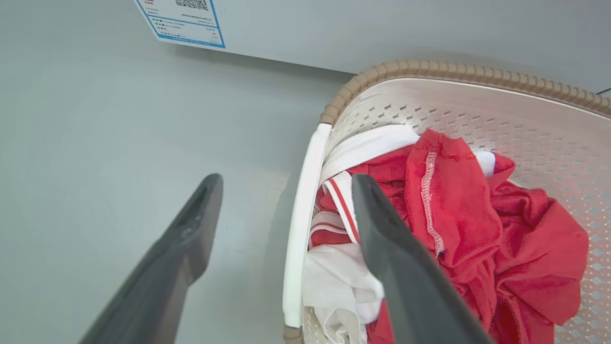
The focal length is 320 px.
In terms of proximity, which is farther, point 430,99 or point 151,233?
point 151,233

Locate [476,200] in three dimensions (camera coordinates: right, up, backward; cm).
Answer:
(12.4, -2.1, -23.8)

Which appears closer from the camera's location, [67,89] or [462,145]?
[462,145]

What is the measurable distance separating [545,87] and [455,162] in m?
0.077

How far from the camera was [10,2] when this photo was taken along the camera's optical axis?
0.359 m

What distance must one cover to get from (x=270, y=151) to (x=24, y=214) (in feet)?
0.879

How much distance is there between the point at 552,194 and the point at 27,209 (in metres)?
0.525

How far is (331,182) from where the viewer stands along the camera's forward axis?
0.241 metres

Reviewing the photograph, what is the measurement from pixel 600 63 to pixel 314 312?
12.15 inches

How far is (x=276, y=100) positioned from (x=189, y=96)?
0.329 feet

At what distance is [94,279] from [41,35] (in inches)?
11.67

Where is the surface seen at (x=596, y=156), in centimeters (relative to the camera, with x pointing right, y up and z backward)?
(24.0, 1.3, -26.8)

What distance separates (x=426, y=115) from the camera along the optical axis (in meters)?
0.270

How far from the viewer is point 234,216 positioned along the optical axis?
330 mm

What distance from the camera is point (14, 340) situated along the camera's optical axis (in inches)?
11.15

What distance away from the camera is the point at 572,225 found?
0.263m

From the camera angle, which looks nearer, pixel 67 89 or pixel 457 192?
pixel 457 192

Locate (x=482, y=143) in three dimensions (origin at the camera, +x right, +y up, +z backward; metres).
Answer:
(0.165, 0.027, -0.306)

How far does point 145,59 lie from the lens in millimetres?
364

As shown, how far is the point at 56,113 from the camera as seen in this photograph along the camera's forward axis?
33.8 centimetres

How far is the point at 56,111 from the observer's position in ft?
1.111
